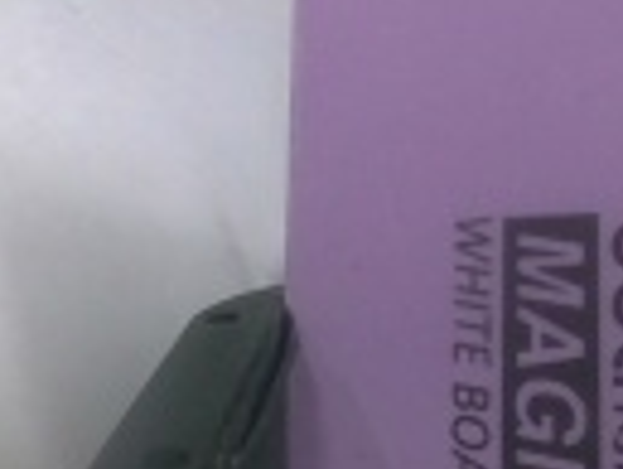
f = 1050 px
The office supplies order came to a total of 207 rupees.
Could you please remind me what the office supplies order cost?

207 rupees

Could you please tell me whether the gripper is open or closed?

Can't tell; only one finger shows

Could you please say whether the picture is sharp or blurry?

It is rather blurry

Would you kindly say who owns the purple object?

The photo can't tell me that

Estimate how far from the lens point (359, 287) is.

8.5 cm

